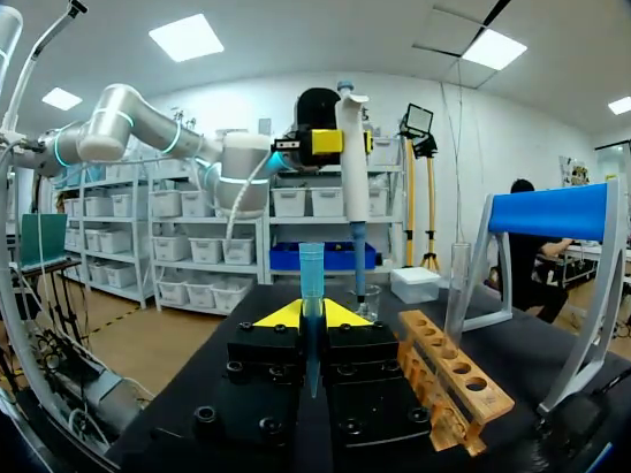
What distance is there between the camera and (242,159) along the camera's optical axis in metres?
0.43

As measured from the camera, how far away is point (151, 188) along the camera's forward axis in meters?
1.94

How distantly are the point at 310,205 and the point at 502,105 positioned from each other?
10.033ft

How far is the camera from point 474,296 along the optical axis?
1.831 ft

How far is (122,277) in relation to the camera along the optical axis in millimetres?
2178

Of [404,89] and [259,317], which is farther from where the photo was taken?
[404,89]

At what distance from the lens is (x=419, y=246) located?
240.8 cm

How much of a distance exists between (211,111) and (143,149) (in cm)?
92.0

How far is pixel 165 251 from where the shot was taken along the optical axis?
2.00m

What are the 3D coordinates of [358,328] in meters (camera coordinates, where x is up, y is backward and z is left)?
(-0.036, -0.090, -0.017)

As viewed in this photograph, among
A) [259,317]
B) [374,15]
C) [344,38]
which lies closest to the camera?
[259,317]

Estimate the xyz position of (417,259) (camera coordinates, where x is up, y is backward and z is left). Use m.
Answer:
(-0.259, -2.418, -1.077)

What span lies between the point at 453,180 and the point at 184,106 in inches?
131.48

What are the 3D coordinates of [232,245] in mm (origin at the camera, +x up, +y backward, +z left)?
(-88, -2039, 727)

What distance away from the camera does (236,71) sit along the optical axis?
2188 millimetres

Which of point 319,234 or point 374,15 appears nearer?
point 374,15

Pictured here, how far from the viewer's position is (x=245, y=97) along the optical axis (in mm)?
2359

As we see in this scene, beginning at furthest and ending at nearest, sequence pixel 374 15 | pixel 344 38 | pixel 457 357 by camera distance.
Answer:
pixel 344 38 > pixel 374 15 > pixel 457 357

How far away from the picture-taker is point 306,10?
4.303ft

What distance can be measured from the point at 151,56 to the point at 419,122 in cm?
271.2

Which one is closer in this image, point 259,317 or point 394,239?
point 259,317

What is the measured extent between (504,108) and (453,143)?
124.7 centimetres

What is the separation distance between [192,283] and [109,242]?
49.15 inches
